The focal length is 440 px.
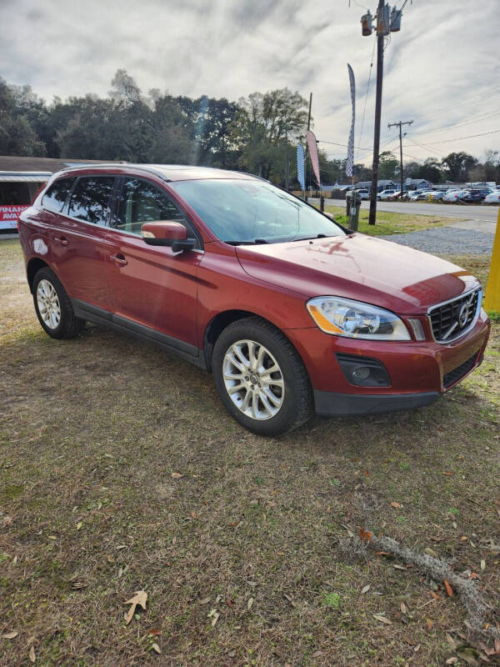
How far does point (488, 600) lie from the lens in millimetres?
1806

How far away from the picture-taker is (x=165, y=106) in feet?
202

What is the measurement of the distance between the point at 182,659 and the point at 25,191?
78.4 ft

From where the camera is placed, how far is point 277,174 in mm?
68125

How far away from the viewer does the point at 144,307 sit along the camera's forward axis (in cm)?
354

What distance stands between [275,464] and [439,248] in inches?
426

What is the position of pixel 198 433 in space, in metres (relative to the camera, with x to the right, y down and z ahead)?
(-0.35, 0.69, 3.02)

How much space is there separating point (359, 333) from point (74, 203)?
319 cm

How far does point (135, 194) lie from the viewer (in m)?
3.67

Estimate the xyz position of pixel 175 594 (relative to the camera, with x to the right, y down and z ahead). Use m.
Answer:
(-0.31, 1.10, 1.84)

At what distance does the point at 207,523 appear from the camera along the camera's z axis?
2227mm

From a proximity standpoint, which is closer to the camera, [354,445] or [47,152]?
[354,445]

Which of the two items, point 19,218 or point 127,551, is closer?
point 127,551

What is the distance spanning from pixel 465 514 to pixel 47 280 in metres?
4.30

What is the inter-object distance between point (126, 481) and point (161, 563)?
0.66 metres

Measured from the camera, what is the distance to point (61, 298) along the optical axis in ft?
14.7

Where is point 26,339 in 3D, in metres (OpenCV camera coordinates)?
(-2.50, 0.07, 4.88)

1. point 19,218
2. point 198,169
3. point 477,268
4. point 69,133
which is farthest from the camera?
point 69,133

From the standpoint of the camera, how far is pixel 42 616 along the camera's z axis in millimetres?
1749

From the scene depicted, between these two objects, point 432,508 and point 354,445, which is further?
point 354,445

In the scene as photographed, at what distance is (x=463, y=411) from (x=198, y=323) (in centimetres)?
207

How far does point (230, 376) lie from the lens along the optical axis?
3.02m

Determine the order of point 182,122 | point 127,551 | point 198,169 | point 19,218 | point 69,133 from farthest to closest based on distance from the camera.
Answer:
point 182,122, point 69,133, point 19,218, point 198,169, point 127,551
